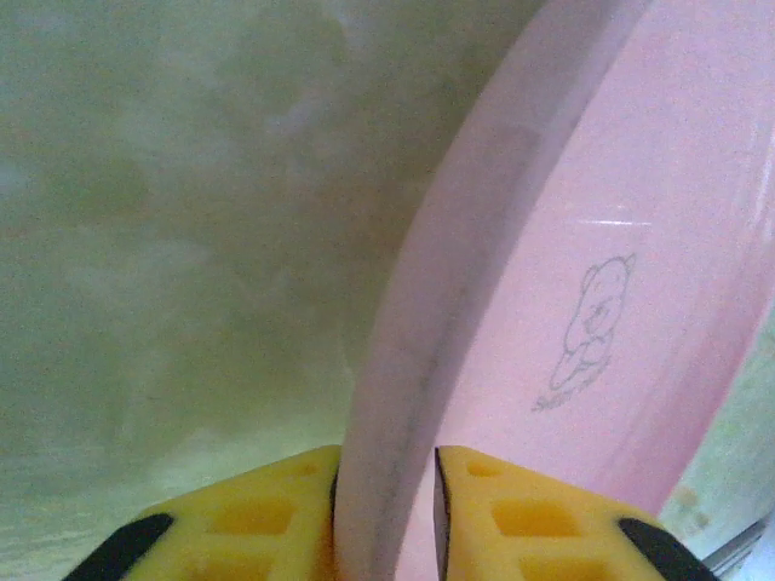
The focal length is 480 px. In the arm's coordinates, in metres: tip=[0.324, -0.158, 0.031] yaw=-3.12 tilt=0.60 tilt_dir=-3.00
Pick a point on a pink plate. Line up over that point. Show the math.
Pink plate: pixel (577, 299)
Spot straight below the gripper: (350, 393)
Gap right in the image ≈ 0.060 m
Gap up in the image ≈ 0.014 m
Image right, in the arm's axes = (cos(yaw), sin(yaw)) = (cos(-3.12), sin(-3.12)) = (-1.000, -0.022)
Image up, in the arm's axes = (-sin(yaw), cos(yaw)) = (0.022, -1.000)
Move = gap right × image right + gap up × image up = 0.060 × (-1.000, -0.022) + 0.014 × (0.022, -1.000) = (-0.060, -0.015) m
Goal = tip + move = (0.324, -0.158) + (-0.060, -0.015) = (0.264, -0.173) m
Distance to move = √((-0.060)² + (-0.015)²) = 0.062 m
Lined up already (within 0.02 m)? 0.062 ≥ 0.02, so no
